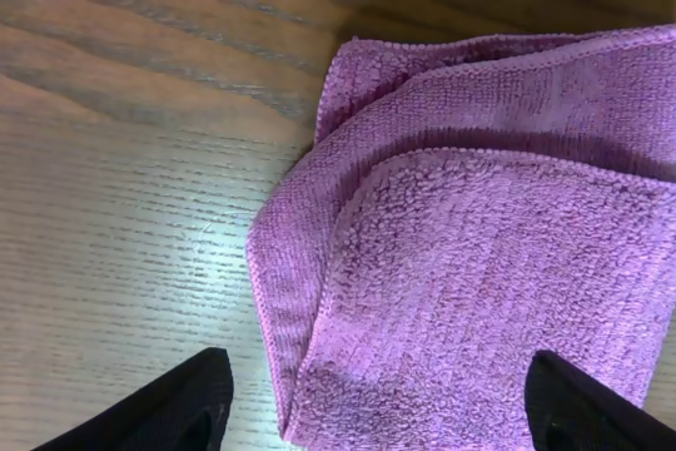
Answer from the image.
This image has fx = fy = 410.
<question>What movement along the gripper's own three axes takes its tips to the purple cloth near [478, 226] (centimetres)? Format: JSON Count right and down and forward as positive.</question>
<answer>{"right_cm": 3.6, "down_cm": -1.1, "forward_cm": 5.5}</answer>
